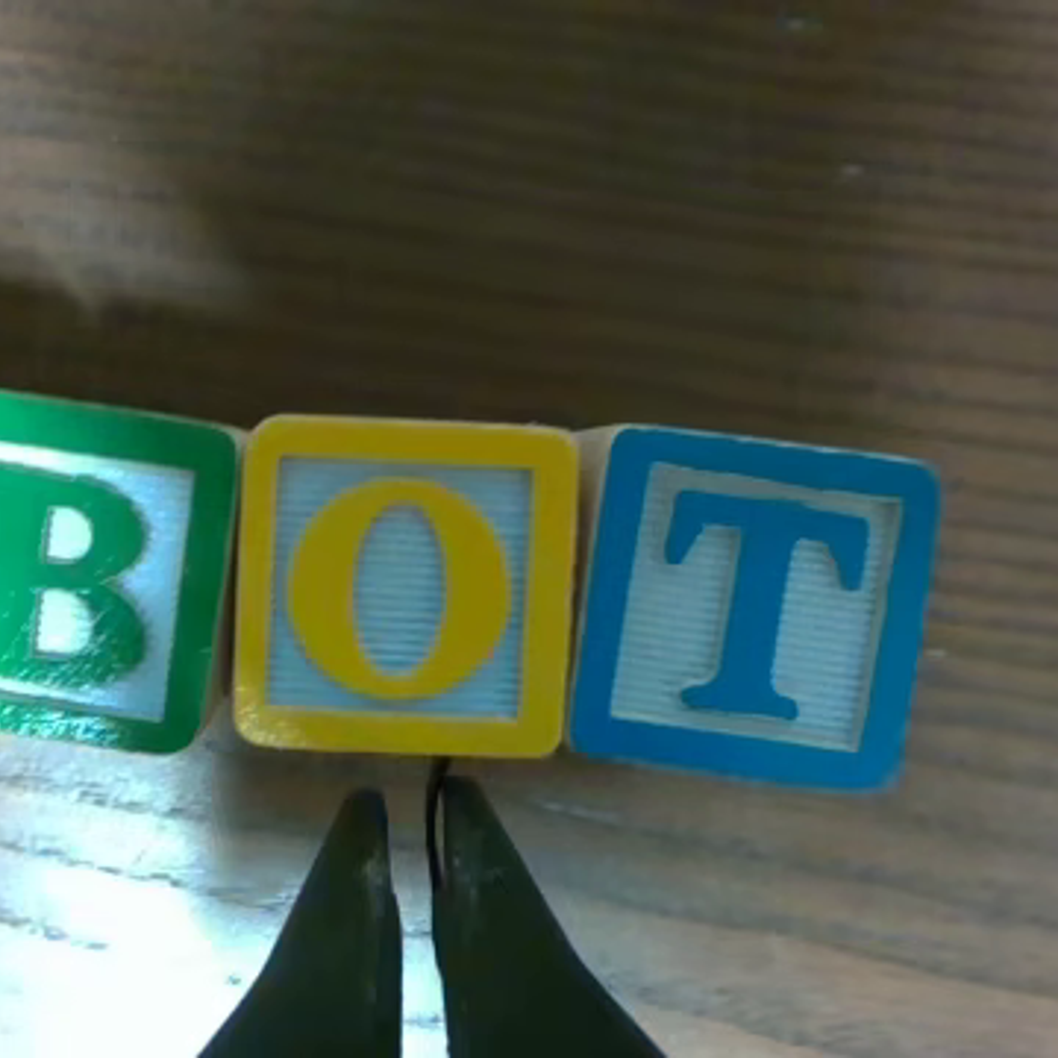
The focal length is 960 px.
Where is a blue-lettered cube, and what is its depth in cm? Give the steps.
Location: (762, 539)
Endpoints: (587, 586), (922, 631)
Size in pixels = sqrt((922 - 587)**2 + (631 - 586)**2) = 338 px
Physical size ~ 3.0 cm
Distance from the camera = focal length * physical size / size in pixels = 960 * 3.0 / 338 = 8.5 cm
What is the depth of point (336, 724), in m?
0.086
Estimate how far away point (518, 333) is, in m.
0.113
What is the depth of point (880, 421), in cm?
11.3
